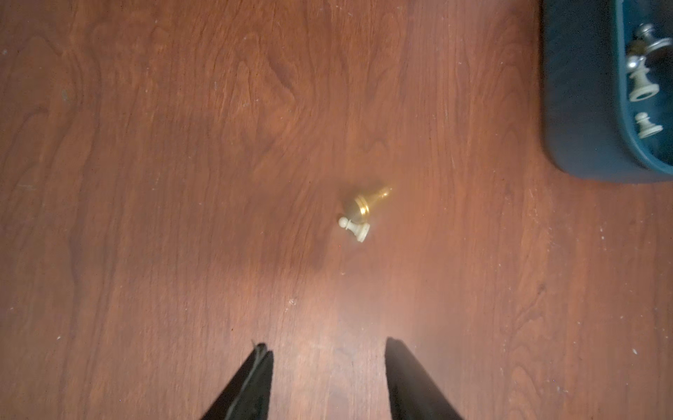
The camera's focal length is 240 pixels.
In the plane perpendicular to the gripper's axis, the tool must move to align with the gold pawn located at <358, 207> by 2 cm to the right and 1 cm up.
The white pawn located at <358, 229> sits 10 cm from the gripper's fingertips.
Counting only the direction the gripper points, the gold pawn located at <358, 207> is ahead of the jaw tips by 10 cm.
